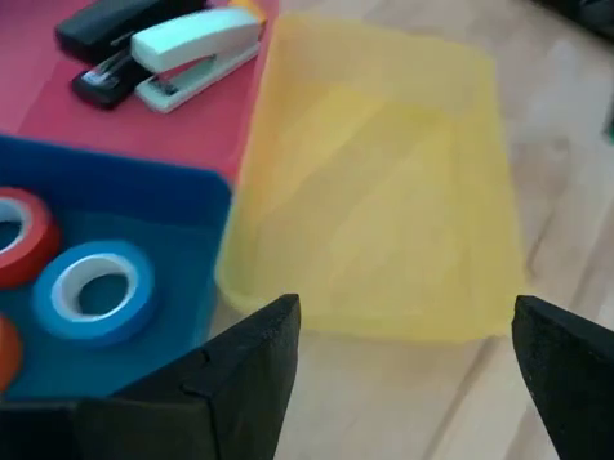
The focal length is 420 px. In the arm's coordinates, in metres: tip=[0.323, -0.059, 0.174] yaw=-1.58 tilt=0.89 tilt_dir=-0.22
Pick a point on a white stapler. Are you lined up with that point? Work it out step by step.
White stapler: at (194, 53)
Where the gripper would land, going straight down: (309, 403)
Offset right in the image: about -0.114 m
Offset up in the image: about 0.252 m
Image right, in the arm's axes = (cos(yaw), sin(yaw)) = (cos(-1.58), sin(-1.58)) = (-0.009, -1.000)
Image up, in the arm's axes = (-sin(yaw), cos(yaw)) = (1.000, -0.009)
Move = offset right * image right + offset up * image up = -0.114 * (-0.009, -1.000) + 0.252 * (1.000, -0.009) = (0.253, 0.112) m
Goal = tip + move = (0.323, -0.059) + (0.253, 0.112) = (0.576, 0.053) m
Distance to move = sqrt(0.253^2 + 0.112^2) = 0.277 m
Lined up (within 0.02 m)? 0.277 >= 0.02, so no
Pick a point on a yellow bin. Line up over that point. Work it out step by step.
Yellow bin: at (381, 210)
Where the gripper would land, going straight down: (309, 403)
Offset right in the image: about 0.049 m
Offset up in the image: about 0.150 m
Image right, in the arm's axes = (cos(yaw), sin(yaw)) = (cos(-1.58), sin(-1.58)) = (-0.009, -1.000)
Image up, in the arm's axes = (-sin(yaw), cos(yaw)) = (1.000, -0.009)
Move = offset right * image right + offset up * image up = 0.049 * (-0.009, -1.000) + 0.150 * (1.000, -0.009) = (0.150, -0.050) m
Goal = tip + move = (0.323, -0.059) + (0.150, -0.050) = (0.473, -0.109) m
Distance to move = sqrt(0.150^2 + (-0.050)^2) = 0.158 m
Lined up to begin with (within 0.02 m)? 0.158 >= 0.02, so no
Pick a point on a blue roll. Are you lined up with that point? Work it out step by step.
Blue roll: at (94, 287)
Where the gripper would land, going straight down: (309, 403)
Offset right in the image: about -0.144 m
Offset up in the image: about 0.065 m
Image right, in the arm's axes = (cos(yaw), sin(yaw)) = (cos(-1.58), sin(-1.58)) = (-0.009, -1.000)
Image up, in the arm's axes = (-sin(yaw), cos(yaw)) = (1.000, -0.009)
Move = offset right * image right + offset up * image up = -0.144 * (-0.009, -1.000) + 0.065 * (1.000, -0.009) = (0.066, 0.143) m
Goal = tip + move = (0.323, -0.059) + (0.066, 0.143) = (0.389, 0.084) m
Distance to move = sqrt(0.066^2 + 0.143^2) = 0.157 m
Lined up (within 0.02 m)? 0.157 >= 0.02, so no
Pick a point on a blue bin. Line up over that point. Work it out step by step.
Blue bin: at (142, 204)
Where the gripper would land, going straight down: (309, 403)
Offset right in the image: about -0.124 m
Offset up in the image: about 0.120 m
Image right, in the arm's axes = (cos(yaw), sin(yaw)) = (cos(-1.58), sin(-1.58)) = (-0.009, -1.000)
Image up, in the arm's axes = (-sin(yaw), cos(yaw)) = (1.000, -0.009)
Move = offset right * image right + offset up * image up = -0.124 * (-0.009, -1.000) + 0.120 * (1.000, -0.009) = (0.121, 0.123) m
Goal = tip + move = (0.323, -0.059) + (0.121, 0.123) = (0.444, 0.064) m
Distance to move = sqrt(0.121^2 + 0.123^2) = 0.173 m
Lined up to begin with (within 0.02 m)? 0.173 >= 0.02, so no
